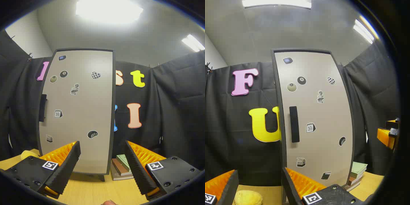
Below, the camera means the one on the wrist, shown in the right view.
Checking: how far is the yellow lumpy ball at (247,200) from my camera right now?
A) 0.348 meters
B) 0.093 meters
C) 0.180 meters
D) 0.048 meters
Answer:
A
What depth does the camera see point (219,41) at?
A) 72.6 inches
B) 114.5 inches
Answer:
A
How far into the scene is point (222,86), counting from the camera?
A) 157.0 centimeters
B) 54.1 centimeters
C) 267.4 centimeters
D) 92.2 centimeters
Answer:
D
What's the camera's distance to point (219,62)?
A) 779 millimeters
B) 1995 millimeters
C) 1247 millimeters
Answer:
B
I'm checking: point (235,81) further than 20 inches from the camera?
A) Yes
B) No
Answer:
A
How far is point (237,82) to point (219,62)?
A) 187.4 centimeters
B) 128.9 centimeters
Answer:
A
